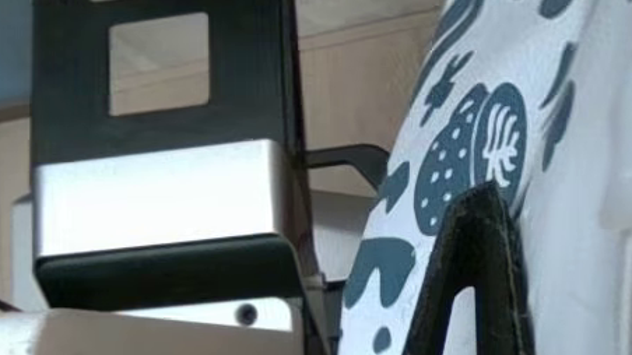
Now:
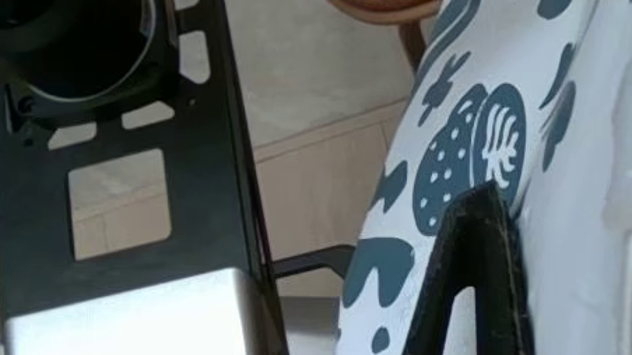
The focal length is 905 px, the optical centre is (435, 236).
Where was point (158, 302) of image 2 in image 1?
[191, 166]
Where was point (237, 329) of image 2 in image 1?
[266, 200]
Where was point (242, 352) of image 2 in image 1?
[270, 224]
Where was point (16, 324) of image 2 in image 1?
[46, 172]
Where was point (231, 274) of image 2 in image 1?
[266, 146]
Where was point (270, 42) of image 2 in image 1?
out of view
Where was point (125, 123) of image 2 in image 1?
out of view
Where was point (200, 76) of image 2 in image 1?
out of view
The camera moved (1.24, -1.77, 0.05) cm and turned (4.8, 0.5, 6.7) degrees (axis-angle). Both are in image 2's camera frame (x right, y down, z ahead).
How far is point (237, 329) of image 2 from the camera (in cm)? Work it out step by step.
In image 1: (266, 200)
Lens distortion: small
With the camera's turn undone = (266, 200) rotated by (-4.8, -0.5, -6.7) degrees = (259, 296)
Parallax in y = 296 − 329 = -33 px
Pixels from centre = 296 − 236 = 60 px
Depth = (focal length × move down − pixels from centre × move ahead) ÷ parallax = (905 × (-1.77) − 60 × 0.05) ÷ (-33) = (-1601.85 − 3) ÷ (-33) = -1604.85 ÷ (-33) = 48.6 cm
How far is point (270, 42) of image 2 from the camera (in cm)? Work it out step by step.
In image 1: out of view, so can't triangulate
Depth by eye ≈ 134.1 cm
